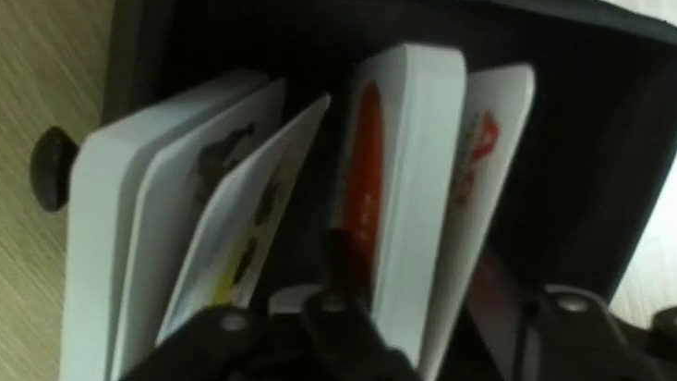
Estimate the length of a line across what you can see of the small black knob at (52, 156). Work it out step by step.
Real size ≈ 2.7 cm
Edge pixels: (42, 208), (59, 128)
Size in the image = √((59 - 42)² + (208 - 128)²) = 82 px
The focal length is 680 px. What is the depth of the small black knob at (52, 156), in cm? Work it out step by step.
Distance = focal length × real size / size in the image = 680 × 2.7 / 82 = 22.4 cm
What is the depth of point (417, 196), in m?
0.14
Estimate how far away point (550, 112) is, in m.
0.27
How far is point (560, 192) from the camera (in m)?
0.26
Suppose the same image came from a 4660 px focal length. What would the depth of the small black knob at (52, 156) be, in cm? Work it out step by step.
Distance = focal length × real size / size in the image = 4660 × 2.7 / 82 = 153.4 cm
